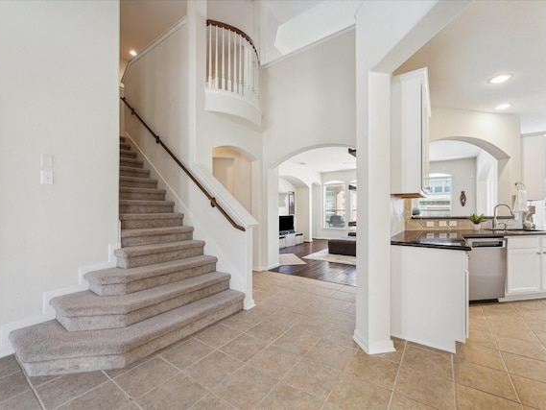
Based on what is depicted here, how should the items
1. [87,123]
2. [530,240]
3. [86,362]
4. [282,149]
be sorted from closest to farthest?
[86,362]
[87,123]
[530,240]
[282,149]

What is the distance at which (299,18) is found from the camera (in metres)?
4.87

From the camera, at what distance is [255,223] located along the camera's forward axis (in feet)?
10.2

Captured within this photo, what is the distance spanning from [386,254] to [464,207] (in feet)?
25.5

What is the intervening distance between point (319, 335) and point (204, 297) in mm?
1359

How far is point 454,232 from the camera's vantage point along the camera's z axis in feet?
11.0

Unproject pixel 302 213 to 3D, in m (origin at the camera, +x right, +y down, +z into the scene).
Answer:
(1.23, 0.35, 9.88)

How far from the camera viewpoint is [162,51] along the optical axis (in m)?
4.22

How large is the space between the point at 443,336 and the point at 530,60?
3319mm

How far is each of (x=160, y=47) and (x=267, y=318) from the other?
4.71 m

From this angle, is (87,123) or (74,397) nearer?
(74,397)

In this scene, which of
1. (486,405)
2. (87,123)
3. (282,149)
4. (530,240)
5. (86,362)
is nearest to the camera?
(486,405)

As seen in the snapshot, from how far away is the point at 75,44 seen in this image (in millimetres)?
2501

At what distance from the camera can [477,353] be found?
2.08 m

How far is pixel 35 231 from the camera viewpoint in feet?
7.36

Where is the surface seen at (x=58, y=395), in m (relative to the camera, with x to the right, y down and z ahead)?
(-1.44, 1.28, 1.66)

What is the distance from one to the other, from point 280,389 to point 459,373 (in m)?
1.39

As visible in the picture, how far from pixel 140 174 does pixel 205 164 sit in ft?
4.52

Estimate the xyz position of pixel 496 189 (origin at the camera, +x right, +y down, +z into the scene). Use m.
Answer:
(4.20, -0.29, 4.47)

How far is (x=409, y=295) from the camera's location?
2280mm

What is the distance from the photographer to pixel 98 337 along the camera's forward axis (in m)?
2.01

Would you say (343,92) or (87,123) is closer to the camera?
(87,123)

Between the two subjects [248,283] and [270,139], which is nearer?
[248,283]
